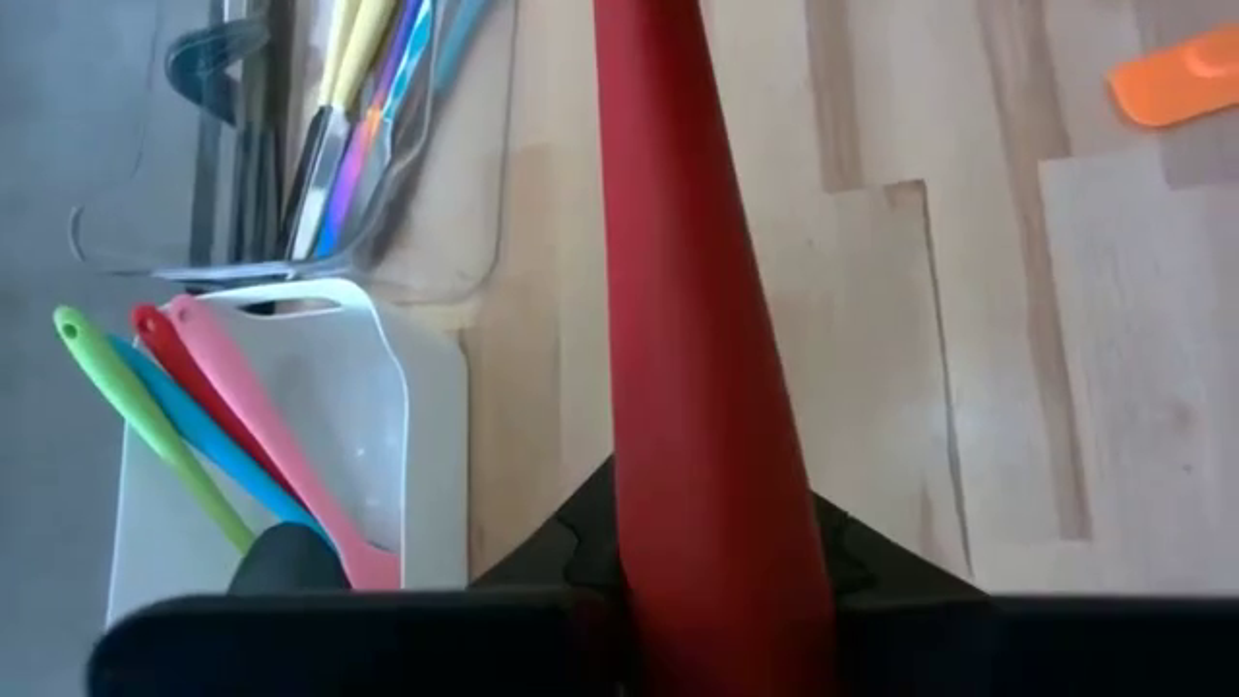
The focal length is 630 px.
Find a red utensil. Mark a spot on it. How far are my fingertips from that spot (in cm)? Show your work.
Where the fingertips would meet: pixel (683, 463), depth ~ 11.0 cm
Red utensil: pixel (151, 326), depth ~ 28.4 cm
Forward = object depth - fingertip depth = 28.4 - 11.0 = 17.4 cm
Right of the fingertips ~ -22.7 cm
Down from the fingertips ~ -3.2 cm
Distance = sqrt(forward**2 + right**2 + down**2) = sqrt(17.4**2 + (-22.7)**2 + (-3.2)**2) = 28.8 cm
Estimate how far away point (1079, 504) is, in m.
0.24
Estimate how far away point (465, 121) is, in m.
0.35
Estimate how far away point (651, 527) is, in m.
0.07
